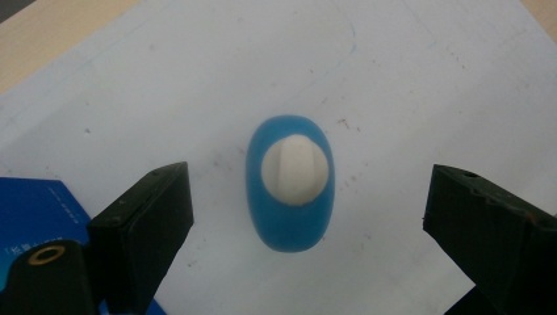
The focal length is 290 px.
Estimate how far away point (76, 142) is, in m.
0.319
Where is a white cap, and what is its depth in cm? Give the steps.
Position in the image: (294, 167)
Edges: (269, 150), (320, 191)
Size in pixels = √((320 - 269)² + (191 - 150)²) = 65 px
True size ≈ 3.1 cm
Distance from the camera = focal length × true size / size in pixels = 290 × 3.1 / 65 = 13.8 cm
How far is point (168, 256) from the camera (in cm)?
8.4
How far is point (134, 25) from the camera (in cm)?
33.4
